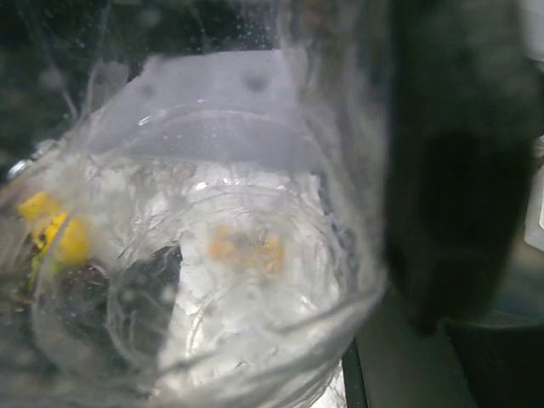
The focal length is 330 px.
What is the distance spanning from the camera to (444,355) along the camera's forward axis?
0.07m

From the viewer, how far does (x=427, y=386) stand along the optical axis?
2.87 inches

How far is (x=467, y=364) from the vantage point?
0.190ft

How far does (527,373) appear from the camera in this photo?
0.05 meters

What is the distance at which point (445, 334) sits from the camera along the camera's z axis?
65 millimetres

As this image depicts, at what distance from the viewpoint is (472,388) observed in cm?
6.0
